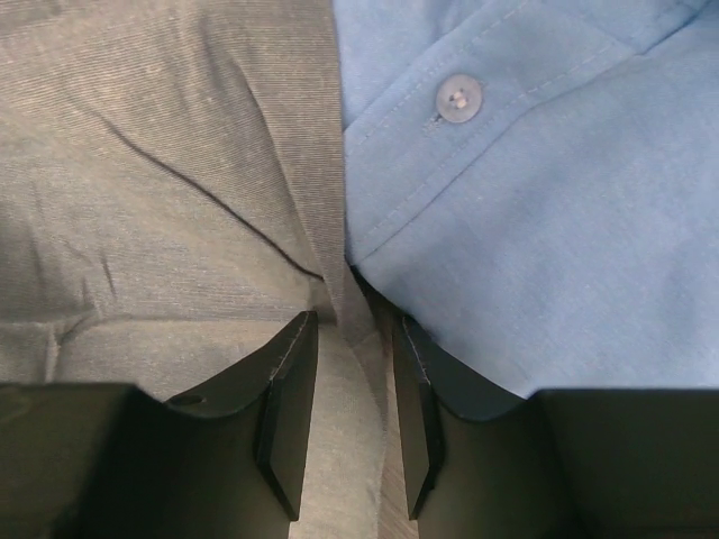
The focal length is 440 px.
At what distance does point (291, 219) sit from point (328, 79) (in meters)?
0.042

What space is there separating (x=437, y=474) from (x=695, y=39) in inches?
4.47

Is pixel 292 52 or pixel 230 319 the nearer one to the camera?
pixel 292 52

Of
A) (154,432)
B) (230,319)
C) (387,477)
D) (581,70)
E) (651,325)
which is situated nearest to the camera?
(154,432)

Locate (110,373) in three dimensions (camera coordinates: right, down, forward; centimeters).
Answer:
(-8.9, 3.7, 15.5)

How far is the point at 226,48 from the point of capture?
0.354 feet

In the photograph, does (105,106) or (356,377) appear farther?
(356,377)

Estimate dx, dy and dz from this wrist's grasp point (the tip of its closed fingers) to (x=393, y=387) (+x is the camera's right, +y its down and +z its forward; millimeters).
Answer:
(15, 26, 13)

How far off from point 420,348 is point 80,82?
112mm

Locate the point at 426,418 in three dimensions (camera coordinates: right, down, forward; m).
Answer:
(0.010, 0.024, 0.070)

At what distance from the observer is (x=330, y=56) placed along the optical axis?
105mm

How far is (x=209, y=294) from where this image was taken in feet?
0.490

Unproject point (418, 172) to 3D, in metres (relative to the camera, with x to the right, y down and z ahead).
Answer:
(0.015, -0.025, 0.114)

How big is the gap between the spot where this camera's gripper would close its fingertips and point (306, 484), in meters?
0.079

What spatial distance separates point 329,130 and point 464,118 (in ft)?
0.111

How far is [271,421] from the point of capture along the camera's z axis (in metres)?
0.073

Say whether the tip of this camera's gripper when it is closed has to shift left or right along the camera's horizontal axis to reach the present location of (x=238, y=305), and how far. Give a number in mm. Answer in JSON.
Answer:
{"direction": "left", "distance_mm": 39}

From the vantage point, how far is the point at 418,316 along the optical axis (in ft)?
0.434

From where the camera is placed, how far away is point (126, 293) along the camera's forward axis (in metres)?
0.150

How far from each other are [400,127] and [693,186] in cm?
8.2

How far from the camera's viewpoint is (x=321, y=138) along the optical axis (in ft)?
0.366

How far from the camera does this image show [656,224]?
0.122 meters

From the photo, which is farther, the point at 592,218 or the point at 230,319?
the point at 230,319

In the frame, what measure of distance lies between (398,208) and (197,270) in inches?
2.85

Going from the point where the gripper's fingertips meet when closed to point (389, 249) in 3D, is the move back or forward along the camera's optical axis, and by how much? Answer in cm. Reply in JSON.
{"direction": "back", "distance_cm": 2.8}

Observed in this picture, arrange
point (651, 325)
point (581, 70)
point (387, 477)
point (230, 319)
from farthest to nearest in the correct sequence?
point (387, 477), point (230, 319), point (651, 325), point (581, 70)

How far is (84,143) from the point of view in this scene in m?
0.127
